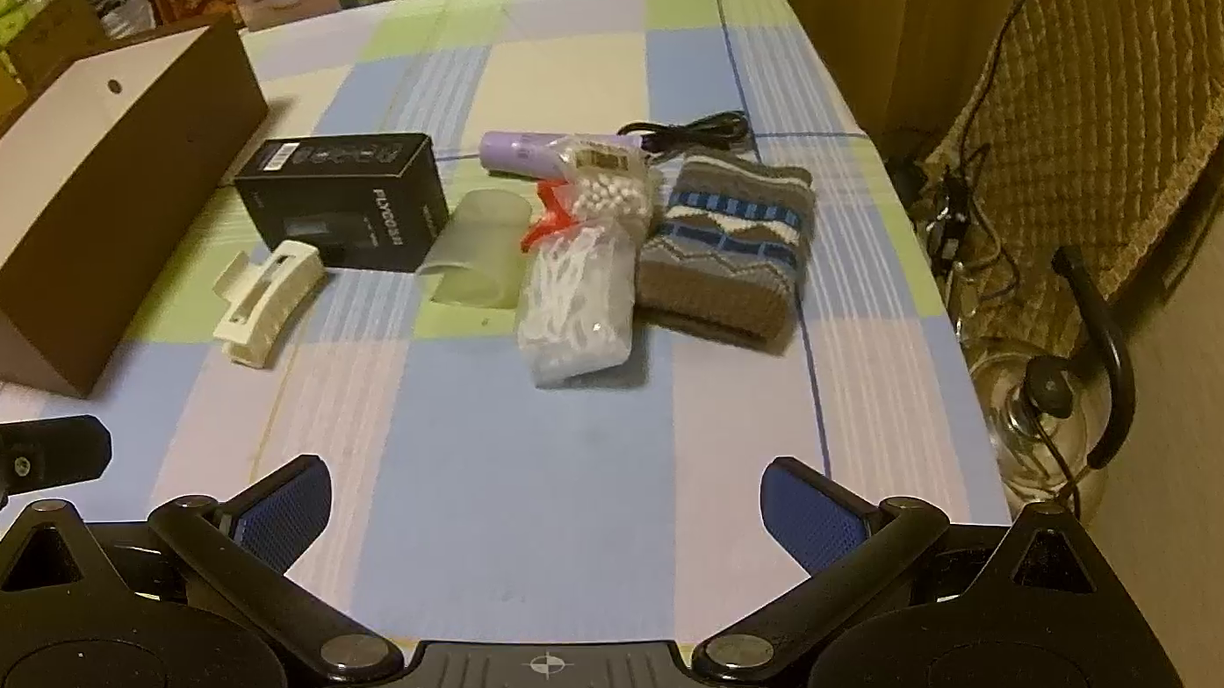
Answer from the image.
Is the knitted sock less than 0.05 m wide from edge to edge? Answer yes or no. no
what move in the camera's directions, left/right, up/down and forward/back, gets the black box at pixel (364,198) to where the knitted sock at pixel (725,257) is? right 0.20 m, then down 0.04 m, then back 0.02 m
For the purple tube to end up at the knitted sock, does it shift right or left? right
